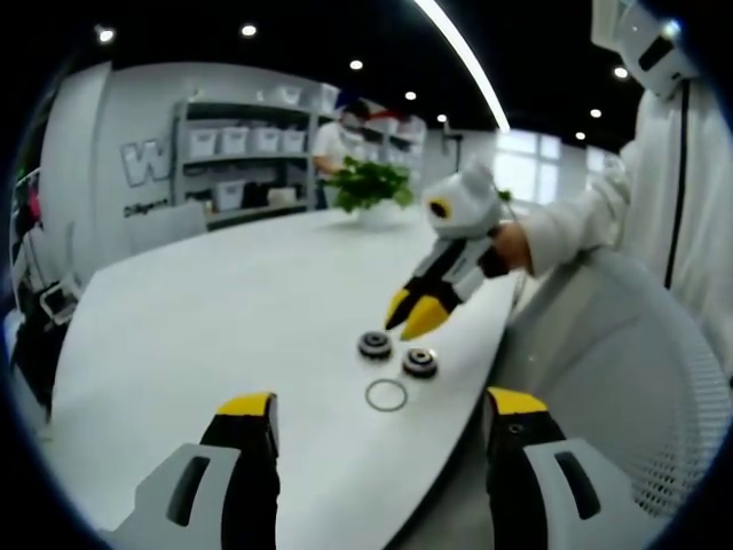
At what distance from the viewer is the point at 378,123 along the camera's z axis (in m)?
3.196

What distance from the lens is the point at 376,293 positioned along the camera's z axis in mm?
461

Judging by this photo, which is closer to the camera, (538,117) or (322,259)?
(322,259)

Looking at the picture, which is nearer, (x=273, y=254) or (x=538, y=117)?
(x=273, y=254)

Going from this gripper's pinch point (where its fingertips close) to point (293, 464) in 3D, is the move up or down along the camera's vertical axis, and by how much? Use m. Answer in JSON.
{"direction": "down", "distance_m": 0.097}

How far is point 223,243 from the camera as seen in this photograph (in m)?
0.778

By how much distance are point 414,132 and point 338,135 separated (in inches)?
115.01

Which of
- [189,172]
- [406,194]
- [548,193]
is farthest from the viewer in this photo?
[548,193]

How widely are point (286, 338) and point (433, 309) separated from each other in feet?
0.690

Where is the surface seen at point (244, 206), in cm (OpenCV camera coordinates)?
(-132.4, -75.9, 213.8)

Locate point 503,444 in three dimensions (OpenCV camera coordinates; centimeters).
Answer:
(4.7, 5.9, 6.5)

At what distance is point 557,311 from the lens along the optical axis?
0.864ft

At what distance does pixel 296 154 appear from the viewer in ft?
7.012

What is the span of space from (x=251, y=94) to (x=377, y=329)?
10.423 ft

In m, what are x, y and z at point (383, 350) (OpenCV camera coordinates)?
(0.010, 0.082, 0.285)

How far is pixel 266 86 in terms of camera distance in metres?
2.051

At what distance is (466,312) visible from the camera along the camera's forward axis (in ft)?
1.331

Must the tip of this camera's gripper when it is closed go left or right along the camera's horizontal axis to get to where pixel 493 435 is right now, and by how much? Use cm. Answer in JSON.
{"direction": "right", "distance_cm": 4.6}

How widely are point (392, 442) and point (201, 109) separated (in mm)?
2612

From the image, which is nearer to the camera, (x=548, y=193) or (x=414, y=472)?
(x=414, y=472)

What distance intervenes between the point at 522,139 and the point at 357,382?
18.140 ft

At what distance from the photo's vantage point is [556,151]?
335.7 centimetres

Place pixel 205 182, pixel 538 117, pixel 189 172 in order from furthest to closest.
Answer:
pixel 538 117, pixel 205 182, pixel 189 172

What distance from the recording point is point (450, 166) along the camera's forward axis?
472.6 cm

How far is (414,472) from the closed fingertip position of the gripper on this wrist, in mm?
113

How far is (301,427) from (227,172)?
2.875m

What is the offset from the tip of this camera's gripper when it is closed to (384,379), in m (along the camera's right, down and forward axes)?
(0.007, 0.053, 0.146)
